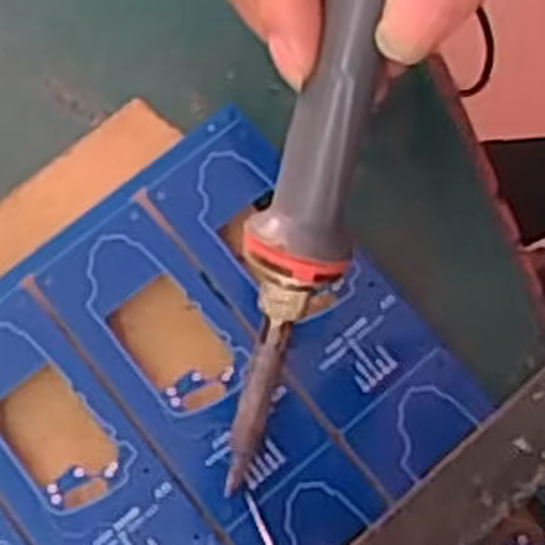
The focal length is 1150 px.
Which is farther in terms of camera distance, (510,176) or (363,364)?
(510,176)

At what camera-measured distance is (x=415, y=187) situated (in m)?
0.35

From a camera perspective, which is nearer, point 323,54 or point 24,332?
point 323,54

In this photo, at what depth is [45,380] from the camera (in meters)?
0.34

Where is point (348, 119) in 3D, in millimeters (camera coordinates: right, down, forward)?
(19, -37, 276)

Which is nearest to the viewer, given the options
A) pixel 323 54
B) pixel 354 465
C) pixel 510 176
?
pixel 323 54

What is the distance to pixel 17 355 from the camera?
332mm

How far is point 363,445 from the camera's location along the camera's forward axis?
32.9 centimetres

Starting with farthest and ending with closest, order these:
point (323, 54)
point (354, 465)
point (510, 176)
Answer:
point (510, 176)
point (354, 465)
point (323, 54)

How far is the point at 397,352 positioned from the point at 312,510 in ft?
0.16

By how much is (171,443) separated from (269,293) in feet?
0.19

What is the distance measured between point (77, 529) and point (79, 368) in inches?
1.71

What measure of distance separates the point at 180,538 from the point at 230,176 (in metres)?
0.10

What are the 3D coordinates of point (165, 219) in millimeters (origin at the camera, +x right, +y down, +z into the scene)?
(-32, -16, 342)

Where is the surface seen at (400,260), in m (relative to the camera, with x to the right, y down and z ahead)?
(0.039, -0.004, 0.355)

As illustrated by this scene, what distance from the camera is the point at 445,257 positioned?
0.35 meters

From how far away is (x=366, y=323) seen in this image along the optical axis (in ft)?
1.10

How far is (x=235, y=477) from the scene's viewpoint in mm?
321

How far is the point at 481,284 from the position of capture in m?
0.35

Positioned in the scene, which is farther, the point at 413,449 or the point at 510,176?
the point at 510,176

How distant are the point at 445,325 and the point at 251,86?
0.316 feet

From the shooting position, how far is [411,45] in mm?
267

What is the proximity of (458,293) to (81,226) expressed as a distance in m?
0.12
